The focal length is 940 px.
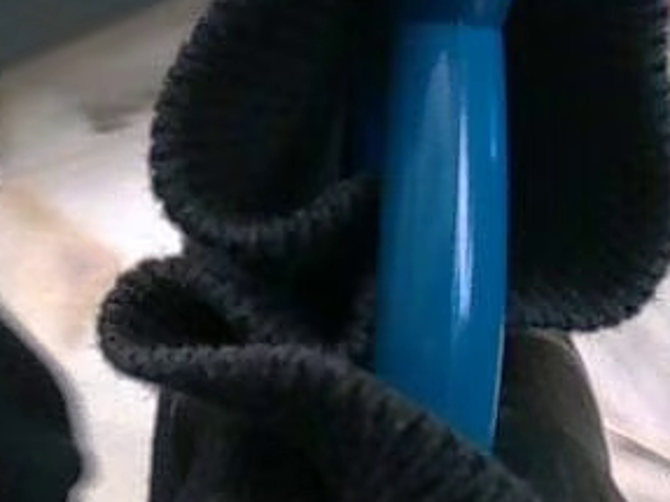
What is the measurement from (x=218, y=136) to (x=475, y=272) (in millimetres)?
22

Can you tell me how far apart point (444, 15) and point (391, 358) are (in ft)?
0.081

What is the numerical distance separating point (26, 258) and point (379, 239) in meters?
0.977

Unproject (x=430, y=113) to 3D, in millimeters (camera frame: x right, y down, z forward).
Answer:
(7, -10, 68)

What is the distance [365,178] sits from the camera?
71 millimetres

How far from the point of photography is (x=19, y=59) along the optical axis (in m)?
0.876

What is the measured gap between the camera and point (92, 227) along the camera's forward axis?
3.327 ft

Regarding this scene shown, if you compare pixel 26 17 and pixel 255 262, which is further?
pixel 26 17

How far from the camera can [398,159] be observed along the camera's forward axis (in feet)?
0.224

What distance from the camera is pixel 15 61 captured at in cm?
87.4

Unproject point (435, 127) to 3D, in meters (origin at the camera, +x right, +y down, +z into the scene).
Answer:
(0.007, -0.009, 0.068)

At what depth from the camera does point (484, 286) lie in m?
0.066

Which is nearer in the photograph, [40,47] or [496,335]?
[496,335]

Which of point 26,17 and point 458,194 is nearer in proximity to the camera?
point 458,194

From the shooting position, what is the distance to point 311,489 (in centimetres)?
6.2

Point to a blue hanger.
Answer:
(454, 204)

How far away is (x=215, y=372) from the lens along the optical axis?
0.199 feet
